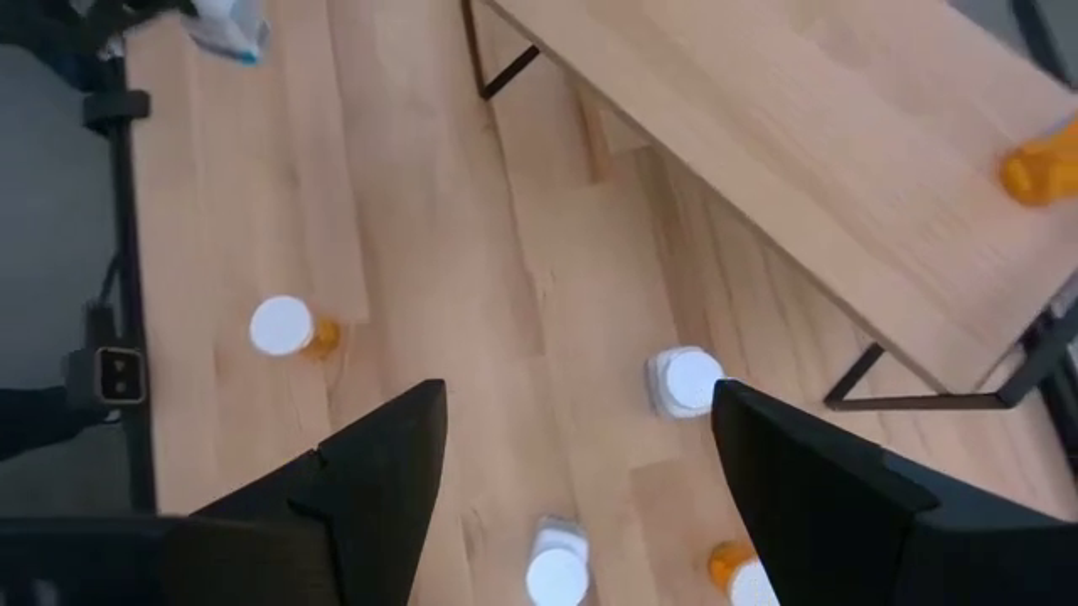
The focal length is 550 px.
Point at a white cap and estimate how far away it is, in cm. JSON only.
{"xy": [282, 320], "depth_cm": 39.6}
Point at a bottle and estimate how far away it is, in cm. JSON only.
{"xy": [226, 27], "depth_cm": 36.2}
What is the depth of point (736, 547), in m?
0.417
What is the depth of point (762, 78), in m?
0.336
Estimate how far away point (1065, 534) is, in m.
0.044
